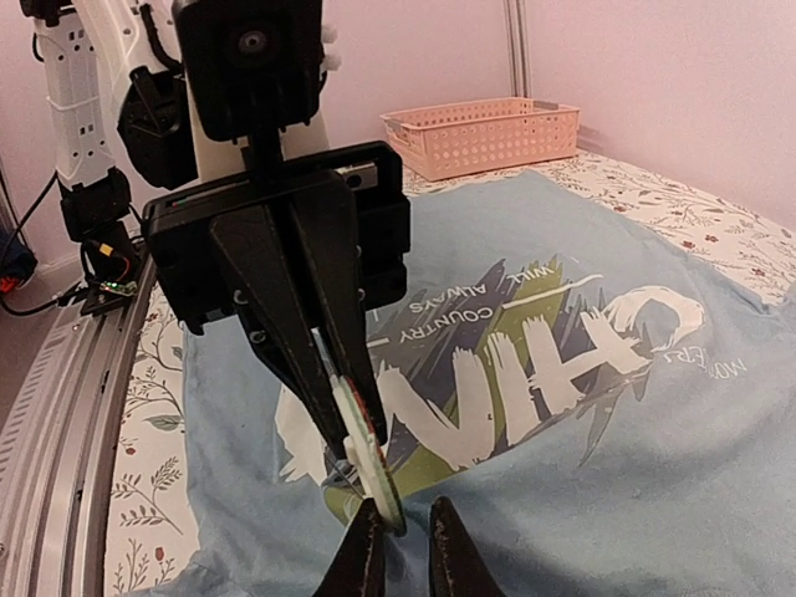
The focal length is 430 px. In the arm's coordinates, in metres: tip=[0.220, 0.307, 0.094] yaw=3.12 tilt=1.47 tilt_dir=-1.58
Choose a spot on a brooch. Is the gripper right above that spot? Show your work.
Brooch: pixel (370, 458)
Going straight down, the gripper lands: below the image
Gap right in the image ≈ -0.005 m
Gap up in the image ≈ 0.005 m
Image right, in the arm's axes = (cos(yaw), sin(yaw)) = (cos(3.12), sin(3.12)) = (-1.000, 0.022)
Image up, in the arm's axes = (-sin(yaw), cos(yaw)) = (-0.022, -1.000)
Move = gap right · image right + gap up · image up = -0.005 · (-1.000, 0.022) + 0.005 · (-0.022, -1.000) = (0.005, -0.005) m
Goal = tip + move = (0.220, 0.307) + (0.005, -0.005) = (0.225, 0.302) m
Distance to move = √(0.005² + (-0.005)²) = 0.007 m
Lined up (within 0.02 m)? 0.007 < 0.02, so yes
